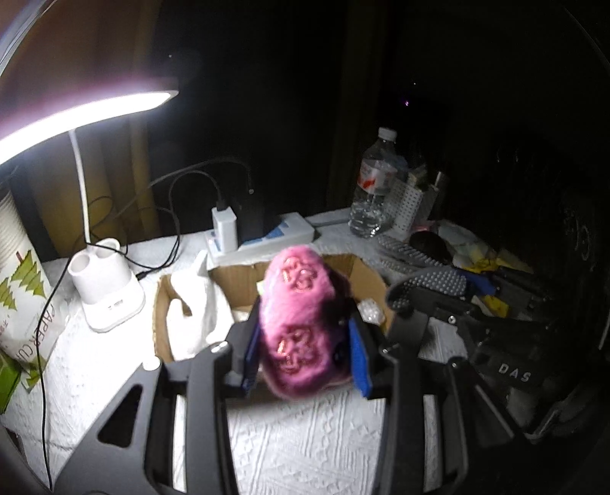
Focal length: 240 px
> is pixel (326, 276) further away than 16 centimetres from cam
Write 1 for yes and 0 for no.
0
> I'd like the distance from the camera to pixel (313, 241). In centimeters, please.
About 44.2 centimetres from the camera.
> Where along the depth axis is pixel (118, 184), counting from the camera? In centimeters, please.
It's roughly 35.4 centimetres from the lens.
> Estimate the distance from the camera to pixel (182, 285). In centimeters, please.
21.9 centimetres.
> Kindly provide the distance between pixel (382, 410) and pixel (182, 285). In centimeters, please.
Around 26.3 centimetres, point to point.
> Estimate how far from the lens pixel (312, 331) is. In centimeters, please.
Around 9.0 centimetres.
